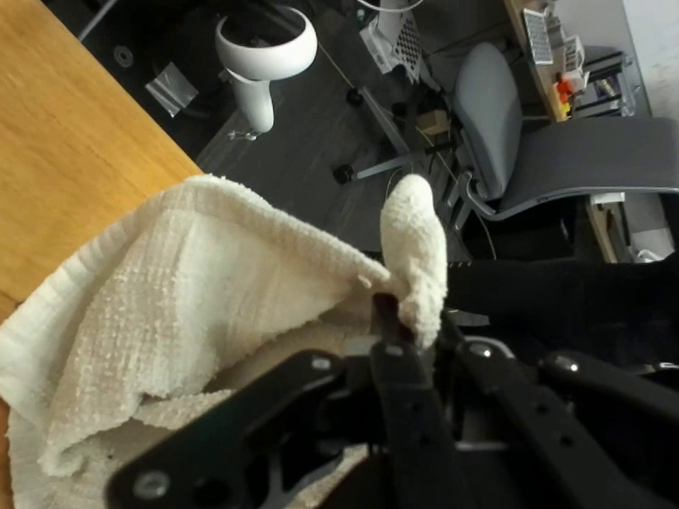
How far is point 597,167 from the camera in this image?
1.656m

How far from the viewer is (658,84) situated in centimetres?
244.5

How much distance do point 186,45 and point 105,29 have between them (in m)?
0.092

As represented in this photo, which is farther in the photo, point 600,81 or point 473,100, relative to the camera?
point 600,81

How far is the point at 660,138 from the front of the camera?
65.95 inches

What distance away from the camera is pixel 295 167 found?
67.92 inches

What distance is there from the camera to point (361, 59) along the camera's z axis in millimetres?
2145

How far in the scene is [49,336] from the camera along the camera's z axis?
9.12 inches

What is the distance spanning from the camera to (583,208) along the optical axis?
234.5cm

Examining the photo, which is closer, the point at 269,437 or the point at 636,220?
the point at 269,437

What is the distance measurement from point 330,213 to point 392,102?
0.709m

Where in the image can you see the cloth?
(142,305)

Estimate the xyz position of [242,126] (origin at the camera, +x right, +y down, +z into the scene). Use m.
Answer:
(-0.114, -0.150, 0.602)

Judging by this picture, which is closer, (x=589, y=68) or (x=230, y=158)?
(x=230, y=158)

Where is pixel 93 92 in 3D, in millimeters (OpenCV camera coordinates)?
(-147, -96, 303)

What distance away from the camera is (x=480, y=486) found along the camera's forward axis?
0.283 feet

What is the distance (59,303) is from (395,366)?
17.3 centimetres

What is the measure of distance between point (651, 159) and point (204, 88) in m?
1.525
